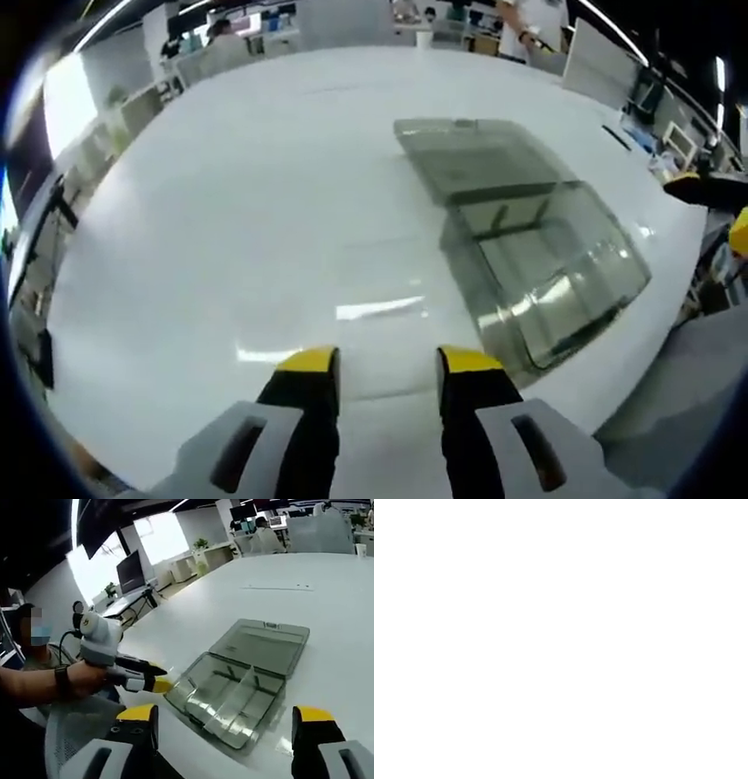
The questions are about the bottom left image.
Q: what is distance between the point at (168,585) and the point at (201,540)
In metres, please. Return JSON.
A: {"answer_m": 1.71}
Q: what is distance between the point at (183,578) and the point at (129,576)
In metres, please. Return JSON.
A: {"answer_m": 3.76}
Q: what is distance between the point at (85,632) and the point at (132,533)
In metres, please. Return JSON.
A: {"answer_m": 5.08}
Q: Which object lies further away from the lens, the point at (183,578) or the point at (262,645)? Return JSON.
A: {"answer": "point at (183,578)"}
Q: The point at (129,576) and the point at (201,540): how much farther off is the second one (metres)? Return JSON.
A: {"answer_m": 3.01}
Q: I'd like the distance from the camera to the point at (85,632). In metres, please. Return JSON.
A: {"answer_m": 0.21}
Q: Estimate the distance between the camera and the point at (132,533). In metres, please. Return JSON.
A: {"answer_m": 3.94}
Q: Report the depth value at the point at (168,585). In metres, please. Return JSON.
A: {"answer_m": 4.87}
